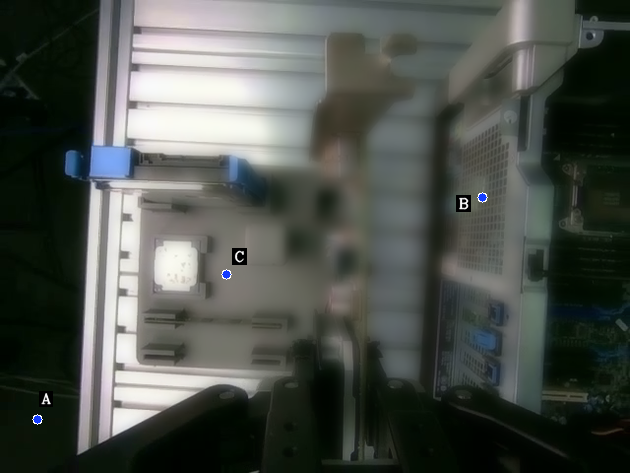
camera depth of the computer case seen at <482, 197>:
30.6 centimeters
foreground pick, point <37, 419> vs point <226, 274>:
point <226, 274>
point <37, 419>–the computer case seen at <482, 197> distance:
156.9 centimeters
